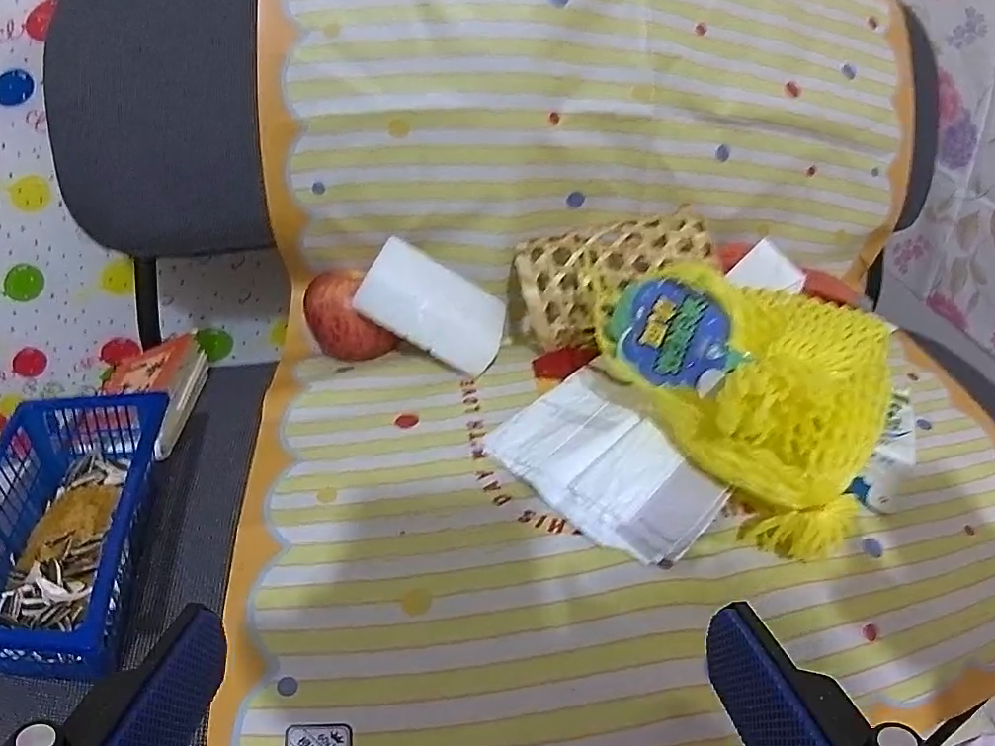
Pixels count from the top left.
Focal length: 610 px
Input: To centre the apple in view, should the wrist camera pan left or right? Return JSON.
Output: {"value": "left"}
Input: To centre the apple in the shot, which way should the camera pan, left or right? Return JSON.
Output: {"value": "left"}
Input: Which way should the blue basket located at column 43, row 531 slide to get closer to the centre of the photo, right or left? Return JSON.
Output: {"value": "right"}
